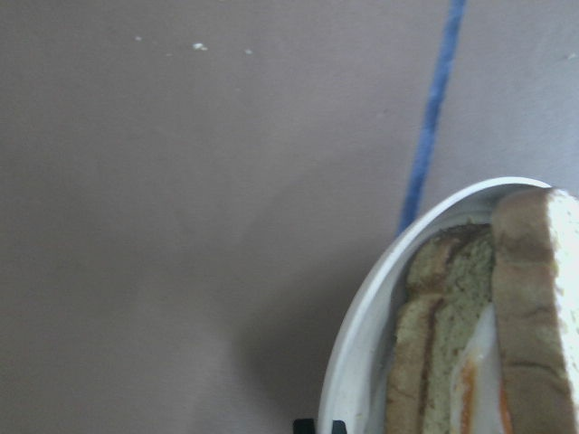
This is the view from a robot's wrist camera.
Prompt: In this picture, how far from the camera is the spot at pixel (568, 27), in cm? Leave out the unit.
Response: 29.9

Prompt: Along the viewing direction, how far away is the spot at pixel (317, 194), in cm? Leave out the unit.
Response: 22.6

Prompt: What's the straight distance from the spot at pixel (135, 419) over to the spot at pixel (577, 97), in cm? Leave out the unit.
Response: 35.2

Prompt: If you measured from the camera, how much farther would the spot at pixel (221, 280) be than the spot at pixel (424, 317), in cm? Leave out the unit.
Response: 4.8

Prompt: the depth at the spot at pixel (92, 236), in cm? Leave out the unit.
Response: 18.5

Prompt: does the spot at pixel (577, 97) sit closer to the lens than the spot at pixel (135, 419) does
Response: no

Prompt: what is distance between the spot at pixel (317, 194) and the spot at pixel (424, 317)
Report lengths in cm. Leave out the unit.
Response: 9.1

